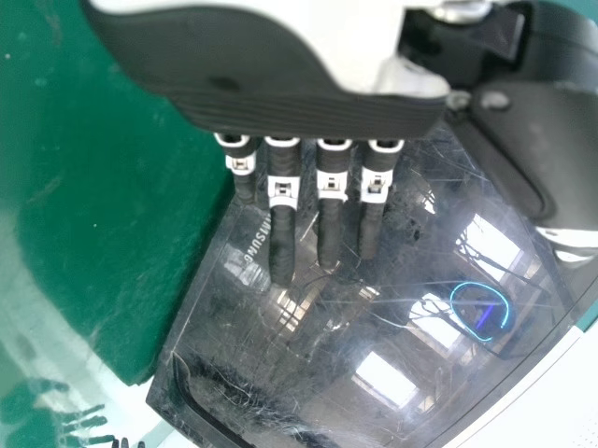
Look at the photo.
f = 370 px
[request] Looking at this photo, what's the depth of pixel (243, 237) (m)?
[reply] 0.257
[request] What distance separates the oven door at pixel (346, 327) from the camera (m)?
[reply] 0.255
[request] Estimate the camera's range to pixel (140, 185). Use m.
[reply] 0.176
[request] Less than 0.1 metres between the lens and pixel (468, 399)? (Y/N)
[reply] N
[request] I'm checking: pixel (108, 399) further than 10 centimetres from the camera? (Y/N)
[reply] Y
